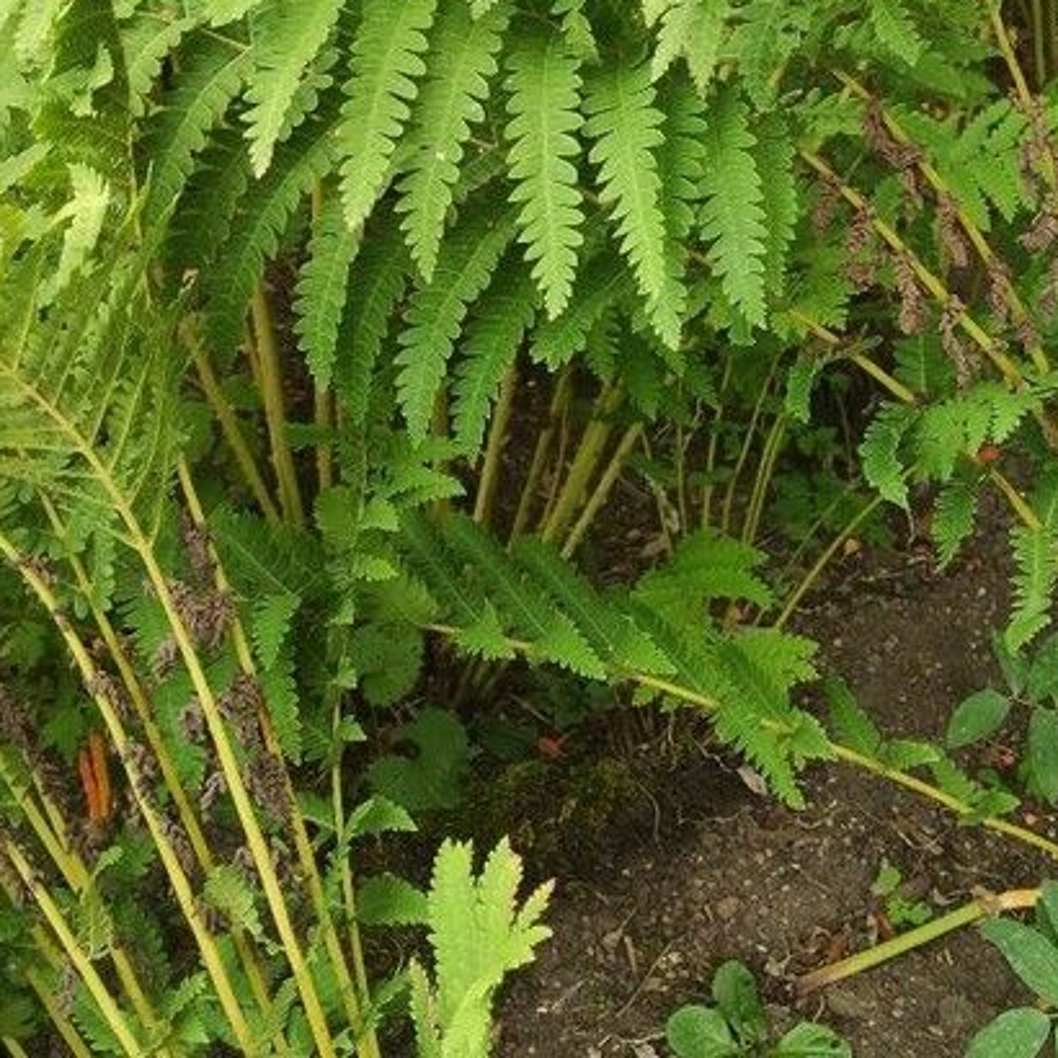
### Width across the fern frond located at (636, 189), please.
Approximately 2.8 centimeters

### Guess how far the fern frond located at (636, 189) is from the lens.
Approximately 104.5 centimeters

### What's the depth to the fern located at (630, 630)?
Approximately 117.9 centimeters

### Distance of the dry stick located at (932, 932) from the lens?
Approximately 127.4 centimeters

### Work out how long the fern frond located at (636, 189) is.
Approximately 12.5 centimeters

